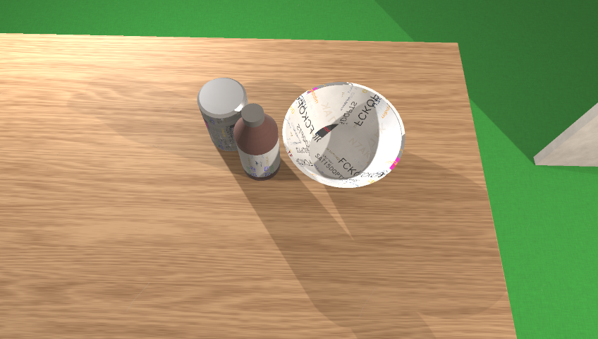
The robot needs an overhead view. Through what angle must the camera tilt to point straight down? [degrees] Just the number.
26
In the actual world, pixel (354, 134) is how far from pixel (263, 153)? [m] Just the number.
0.189
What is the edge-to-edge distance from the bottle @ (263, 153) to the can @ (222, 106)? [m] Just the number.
0.010
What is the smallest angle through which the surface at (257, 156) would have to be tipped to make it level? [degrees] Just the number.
90
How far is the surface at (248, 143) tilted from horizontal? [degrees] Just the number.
58
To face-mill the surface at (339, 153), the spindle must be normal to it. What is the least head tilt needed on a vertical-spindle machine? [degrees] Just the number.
0
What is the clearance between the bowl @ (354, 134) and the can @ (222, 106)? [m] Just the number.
0.057
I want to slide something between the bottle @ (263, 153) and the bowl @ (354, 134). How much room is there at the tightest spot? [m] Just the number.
0.007
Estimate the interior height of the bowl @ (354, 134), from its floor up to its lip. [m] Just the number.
0.061
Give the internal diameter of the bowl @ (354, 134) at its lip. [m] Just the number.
0.180
